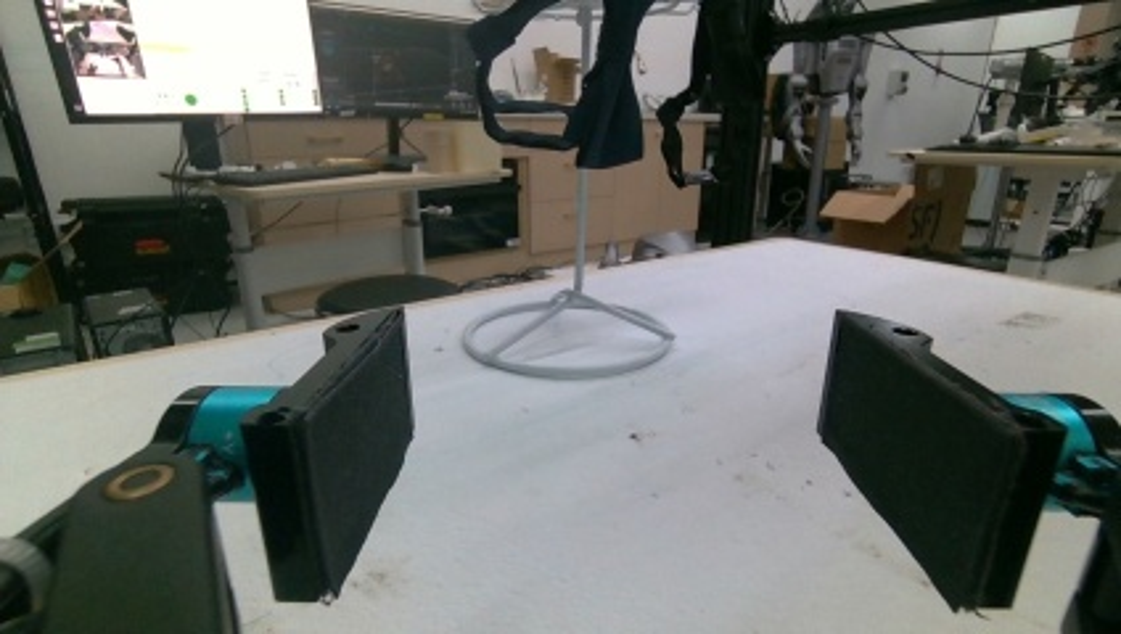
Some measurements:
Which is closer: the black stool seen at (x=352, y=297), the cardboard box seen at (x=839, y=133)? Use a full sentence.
Of the black stool seen at (x=352, y=297) and the cardboard box seen at (x=839, y=133), the one in front from the camera's view is the black stool.
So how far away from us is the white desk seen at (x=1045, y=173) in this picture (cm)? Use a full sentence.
The estimated depth of the white desk seen at (x=1045, y=173) from the camera is 164.0 centimetres.
